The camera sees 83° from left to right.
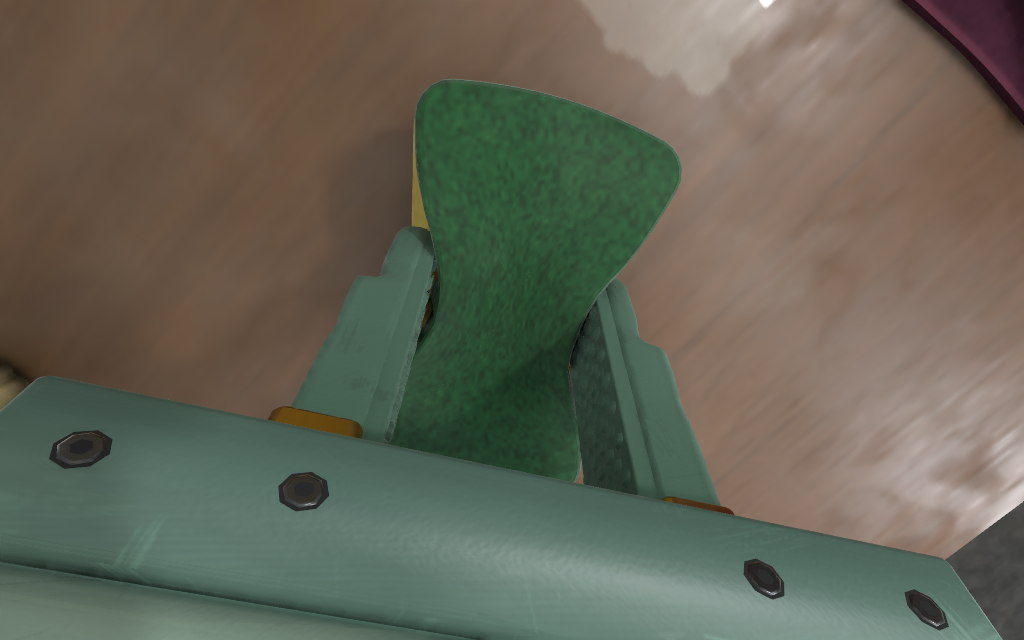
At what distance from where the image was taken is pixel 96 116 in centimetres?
17.7

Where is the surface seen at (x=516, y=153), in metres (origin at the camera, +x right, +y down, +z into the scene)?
(0.001, -0.037, 0.129)

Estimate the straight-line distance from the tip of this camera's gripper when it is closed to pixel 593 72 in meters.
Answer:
0.079

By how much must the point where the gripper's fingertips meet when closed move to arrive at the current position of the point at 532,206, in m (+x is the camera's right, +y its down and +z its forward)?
(0.006, -0.017, -0.020)

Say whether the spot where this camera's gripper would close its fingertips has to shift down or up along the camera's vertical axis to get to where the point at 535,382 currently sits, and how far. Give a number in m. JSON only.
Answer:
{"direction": "down", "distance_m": 0.025}

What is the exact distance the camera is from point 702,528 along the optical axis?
0.222 feet

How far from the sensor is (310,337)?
0.663 ft

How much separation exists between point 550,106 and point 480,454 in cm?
8.8

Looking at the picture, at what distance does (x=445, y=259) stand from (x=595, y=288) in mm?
35

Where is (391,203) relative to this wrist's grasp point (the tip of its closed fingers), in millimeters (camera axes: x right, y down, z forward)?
(-38, -29, 37)

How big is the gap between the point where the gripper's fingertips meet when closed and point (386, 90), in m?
0.077

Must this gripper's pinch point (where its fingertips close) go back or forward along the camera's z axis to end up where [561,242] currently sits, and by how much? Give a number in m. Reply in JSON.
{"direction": "back", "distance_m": 0.018}

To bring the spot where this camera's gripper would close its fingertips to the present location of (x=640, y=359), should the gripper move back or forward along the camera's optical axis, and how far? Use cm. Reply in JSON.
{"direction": "back", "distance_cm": 3.4}

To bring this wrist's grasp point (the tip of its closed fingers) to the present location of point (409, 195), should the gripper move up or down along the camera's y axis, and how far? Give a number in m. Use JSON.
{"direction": "up", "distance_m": 0.031}

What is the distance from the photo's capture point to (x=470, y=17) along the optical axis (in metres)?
0.174

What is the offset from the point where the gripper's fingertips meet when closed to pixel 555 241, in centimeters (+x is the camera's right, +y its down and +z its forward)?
(1.1, -0.9, -1.8)

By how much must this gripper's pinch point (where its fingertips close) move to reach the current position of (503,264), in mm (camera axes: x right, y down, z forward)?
(-1, -4, -16)

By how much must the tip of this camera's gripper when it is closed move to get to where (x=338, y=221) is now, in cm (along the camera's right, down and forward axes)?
(-5.6, -2.3, 3.8)

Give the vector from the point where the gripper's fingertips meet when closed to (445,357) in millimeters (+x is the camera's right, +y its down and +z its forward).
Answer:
(-15, 18, -11)
